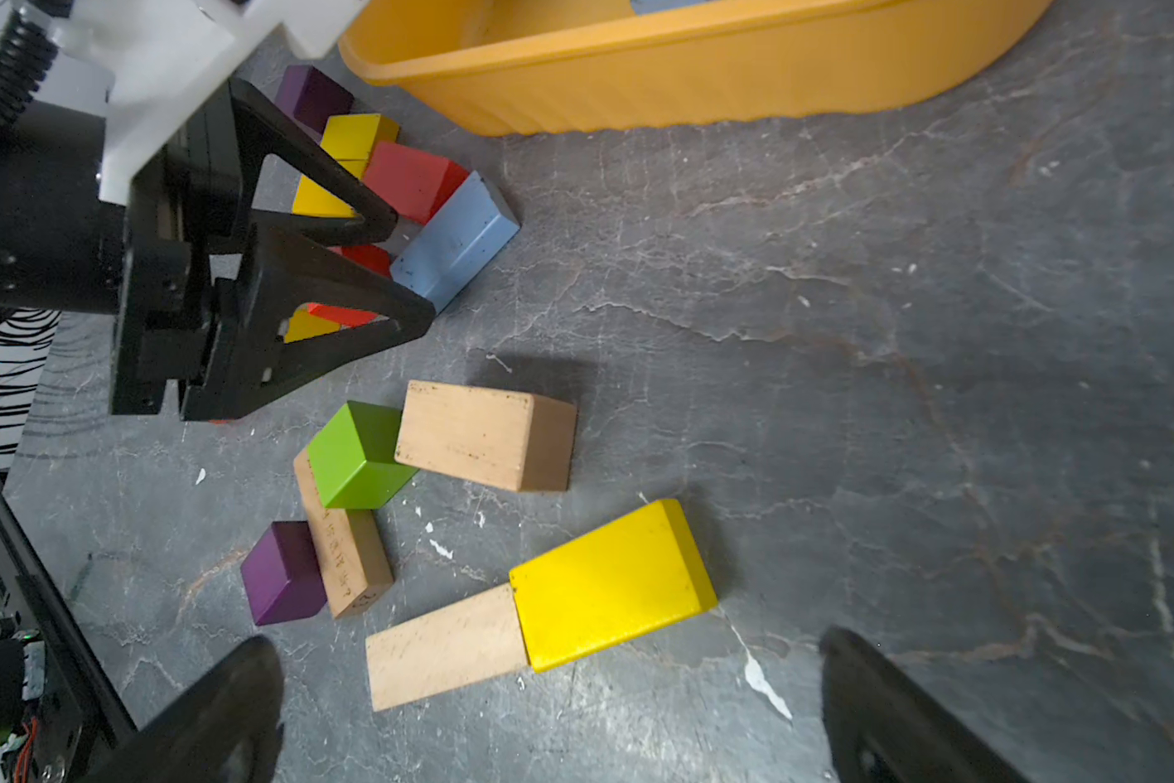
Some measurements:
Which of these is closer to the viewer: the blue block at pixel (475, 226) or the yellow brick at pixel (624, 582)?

The yellow brick.

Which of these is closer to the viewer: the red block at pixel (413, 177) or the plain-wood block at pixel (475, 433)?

The plain-wood block.

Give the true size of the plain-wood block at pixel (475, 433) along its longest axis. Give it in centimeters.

Around 6.4 centimeters.

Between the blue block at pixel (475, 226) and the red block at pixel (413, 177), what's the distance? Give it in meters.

Around 0.052 meters.

